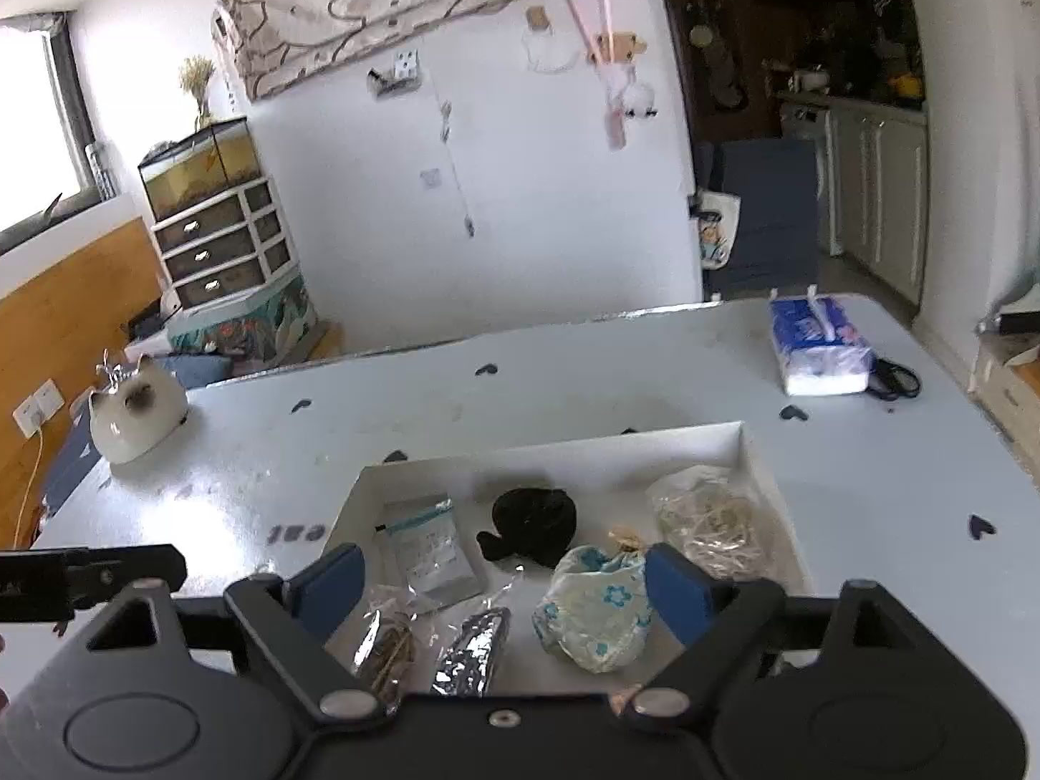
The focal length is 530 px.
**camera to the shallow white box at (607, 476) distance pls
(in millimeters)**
Approximately 422 millimeters

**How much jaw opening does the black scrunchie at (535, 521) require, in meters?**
Approximately 0.061 meters

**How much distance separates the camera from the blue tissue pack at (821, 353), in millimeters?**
Approximately 438 millimeters

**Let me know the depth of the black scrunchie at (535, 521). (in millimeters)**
Approximately 374 millimeters

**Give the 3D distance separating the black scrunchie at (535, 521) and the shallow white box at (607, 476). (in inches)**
Approximately 3.2 inches

